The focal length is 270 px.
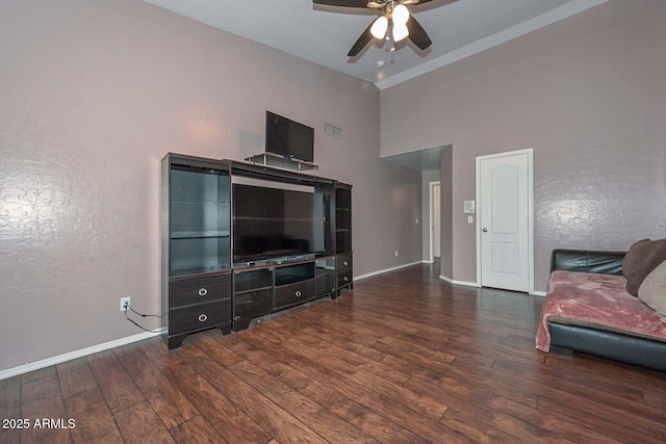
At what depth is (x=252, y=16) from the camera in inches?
124

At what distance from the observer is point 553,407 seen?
1.57 meters

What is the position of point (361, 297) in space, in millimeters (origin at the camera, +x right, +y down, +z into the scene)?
(407, 1081, 3879)

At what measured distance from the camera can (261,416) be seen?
1.53 m

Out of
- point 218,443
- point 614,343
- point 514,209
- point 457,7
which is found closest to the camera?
point 218,443

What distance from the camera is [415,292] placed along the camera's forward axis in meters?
4.12

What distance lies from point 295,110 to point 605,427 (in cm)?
422

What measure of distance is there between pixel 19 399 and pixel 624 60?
6504 mm

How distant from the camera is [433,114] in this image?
486cm

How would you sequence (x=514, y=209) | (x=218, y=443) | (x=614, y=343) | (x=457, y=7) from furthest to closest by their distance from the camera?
(x=514, y=209) → (x=457, y=7) → (x=614, y=343) → (x=218, y=443)

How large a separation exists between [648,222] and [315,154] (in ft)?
14.0

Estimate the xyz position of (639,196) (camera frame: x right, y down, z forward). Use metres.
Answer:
(3.66, -0.31, 3.25)

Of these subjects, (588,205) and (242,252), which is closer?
(242,252)

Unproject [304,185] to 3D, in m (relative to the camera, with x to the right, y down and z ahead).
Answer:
(-0.42, -0.54, 4.01)

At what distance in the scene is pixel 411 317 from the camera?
3062 millimetres

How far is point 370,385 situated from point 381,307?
1.68 m

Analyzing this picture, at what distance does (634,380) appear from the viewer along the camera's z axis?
1.84 meters

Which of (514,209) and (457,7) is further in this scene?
(514,209)

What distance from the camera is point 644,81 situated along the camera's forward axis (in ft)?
10.5

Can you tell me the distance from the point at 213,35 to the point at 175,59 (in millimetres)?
614

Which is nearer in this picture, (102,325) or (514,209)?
(102,325)

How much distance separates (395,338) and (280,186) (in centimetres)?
240

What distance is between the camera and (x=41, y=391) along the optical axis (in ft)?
5.90
